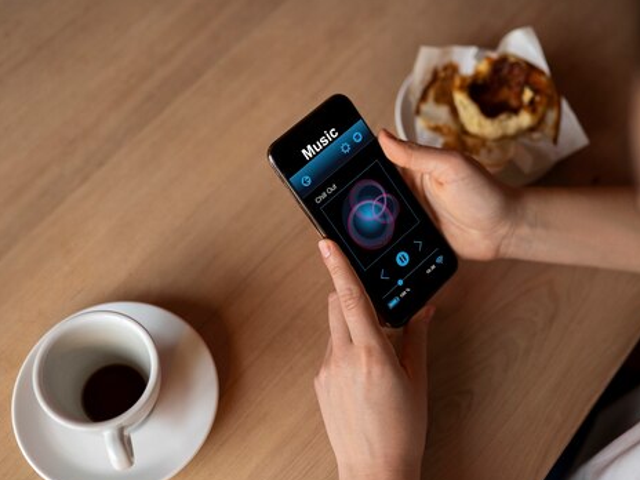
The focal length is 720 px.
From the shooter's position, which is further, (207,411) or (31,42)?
(31,42)

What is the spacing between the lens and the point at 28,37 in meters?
0.73

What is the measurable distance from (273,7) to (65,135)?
25 cm

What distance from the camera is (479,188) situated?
0.61 meters

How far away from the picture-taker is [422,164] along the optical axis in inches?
23.6

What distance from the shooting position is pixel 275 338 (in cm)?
62

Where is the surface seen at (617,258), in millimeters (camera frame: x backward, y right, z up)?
(-631, 266, -17)

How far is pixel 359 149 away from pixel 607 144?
0.28m

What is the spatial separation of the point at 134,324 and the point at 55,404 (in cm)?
8

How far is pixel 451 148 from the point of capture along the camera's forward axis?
0.67 meters

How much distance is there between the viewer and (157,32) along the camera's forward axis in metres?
0.73

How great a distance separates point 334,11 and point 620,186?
34 cm

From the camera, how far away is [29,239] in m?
0.65

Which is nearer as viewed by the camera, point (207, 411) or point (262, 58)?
point (207, 411)

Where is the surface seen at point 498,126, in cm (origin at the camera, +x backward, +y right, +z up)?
(-66, 16, 11)

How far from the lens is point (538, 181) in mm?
701

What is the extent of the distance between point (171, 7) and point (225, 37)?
0.07m

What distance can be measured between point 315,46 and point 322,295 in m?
0.26

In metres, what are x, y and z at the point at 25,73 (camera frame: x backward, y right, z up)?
(-0.72, -0.28, 0.16)

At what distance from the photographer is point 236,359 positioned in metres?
0.61

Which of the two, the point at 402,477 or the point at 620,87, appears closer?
the point at 402,477
